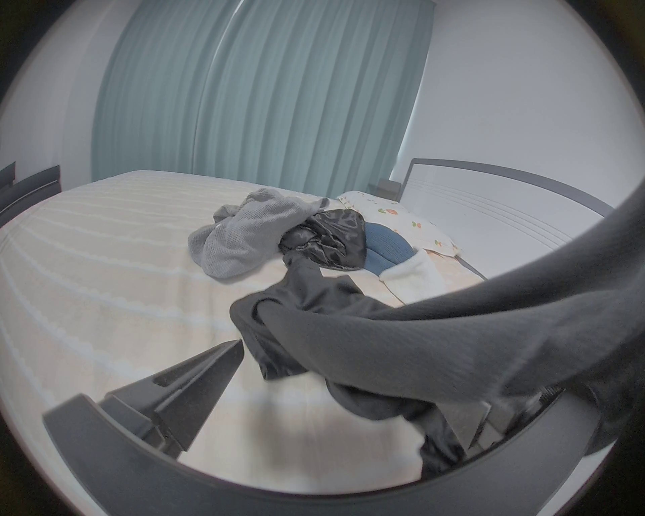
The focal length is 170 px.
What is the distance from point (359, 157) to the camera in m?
1.331

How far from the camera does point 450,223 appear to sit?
2.293ft

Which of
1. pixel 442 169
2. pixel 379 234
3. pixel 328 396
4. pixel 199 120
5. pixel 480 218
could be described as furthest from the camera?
pixel 199 120

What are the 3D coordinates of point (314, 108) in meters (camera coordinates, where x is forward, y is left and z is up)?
(1.076, 0.050, 1.139)

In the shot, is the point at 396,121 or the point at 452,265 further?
the point at 396,121

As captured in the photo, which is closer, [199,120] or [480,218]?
[480,218]

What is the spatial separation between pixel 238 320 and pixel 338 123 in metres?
1.498

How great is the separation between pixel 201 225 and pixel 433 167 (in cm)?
114.9

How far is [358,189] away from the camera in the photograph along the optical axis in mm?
1493

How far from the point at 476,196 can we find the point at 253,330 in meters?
0.900

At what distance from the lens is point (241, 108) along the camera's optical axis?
3.299 ft

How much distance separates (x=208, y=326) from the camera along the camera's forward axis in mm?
164

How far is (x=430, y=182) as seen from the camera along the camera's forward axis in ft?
2.838

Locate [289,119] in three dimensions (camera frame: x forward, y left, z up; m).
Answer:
(1.103, 0.245, 1.052)

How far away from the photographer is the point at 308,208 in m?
0.339

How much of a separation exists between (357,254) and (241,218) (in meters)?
0.225

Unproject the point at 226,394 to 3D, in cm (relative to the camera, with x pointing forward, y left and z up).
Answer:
(11.2, 8.0, -11.7)

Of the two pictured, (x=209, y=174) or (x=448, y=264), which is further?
(x=209, y=174)

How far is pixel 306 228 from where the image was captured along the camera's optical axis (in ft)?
1.127

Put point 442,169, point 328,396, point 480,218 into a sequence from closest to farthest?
1. point 328,396
2. point 480,218
3. point 442,169

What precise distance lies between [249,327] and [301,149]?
1.413 metres

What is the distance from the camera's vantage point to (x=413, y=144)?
1.092 m

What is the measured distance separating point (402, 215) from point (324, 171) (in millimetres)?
928
